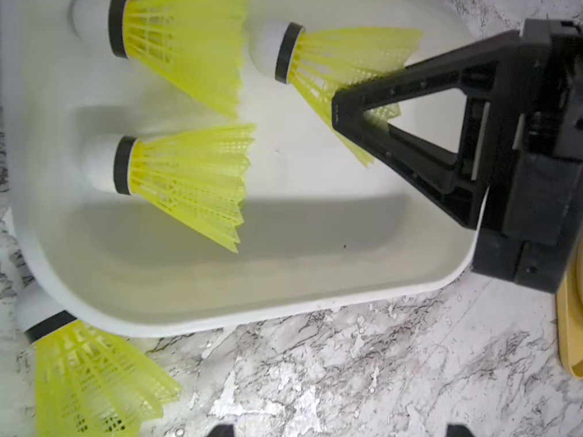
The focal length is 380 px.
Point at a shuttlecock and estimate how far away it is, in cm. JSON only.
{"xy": [186, 169], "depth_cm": 17.9}
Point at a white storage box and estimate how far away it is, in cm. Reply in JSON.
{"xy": [346, 239], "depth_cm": 27.6}
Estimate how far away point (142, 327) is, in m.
0.15
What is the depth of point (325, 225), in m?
0.27
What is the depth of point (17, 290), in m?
0.18
